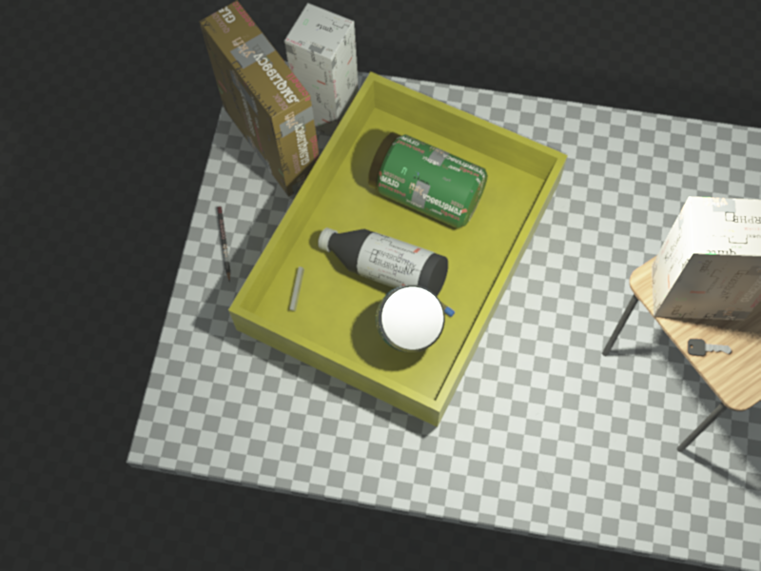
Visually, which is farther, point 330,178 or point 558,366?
point 330,178

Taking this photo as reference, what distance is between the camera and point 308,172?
1494 millimetres

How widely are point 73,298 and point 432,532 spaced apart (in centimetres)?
86.8

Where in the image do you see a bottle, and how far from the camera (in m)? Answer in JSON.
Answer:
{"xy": [386, 259], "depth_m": 1.399}

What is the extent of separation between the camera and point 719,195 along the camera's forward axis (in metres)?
1.508

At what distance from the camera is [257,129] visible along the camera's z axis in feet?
4.731

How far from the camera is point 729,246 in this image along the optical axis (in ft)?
3.372

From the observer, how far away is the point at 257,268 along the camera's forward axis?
1.395m

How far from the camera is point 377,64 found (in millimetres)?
2404

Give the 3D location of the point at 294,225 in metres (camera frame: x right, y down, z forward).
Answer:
(-0.116, -0.081, 1.447)

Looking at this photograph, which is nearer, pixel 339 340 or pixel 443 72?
pixel 339 340

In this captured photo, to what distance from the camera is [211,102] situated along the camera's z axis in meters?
2.373

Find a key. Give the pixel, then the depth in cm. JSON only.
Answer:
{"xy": [704, 347], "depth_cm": 116.7}

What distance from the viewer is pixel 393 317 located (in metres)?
1.343

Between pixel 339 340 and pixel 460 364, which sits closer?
pixel 460 364

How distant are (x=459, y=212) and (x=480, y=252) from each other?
0.080 meters

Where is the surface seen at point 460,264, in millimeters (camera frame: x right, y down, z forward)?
(110, -29, 1471)

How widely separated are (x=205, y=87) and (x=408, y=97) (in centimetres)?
100.4

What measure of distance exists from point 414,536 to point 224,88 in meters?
0.950
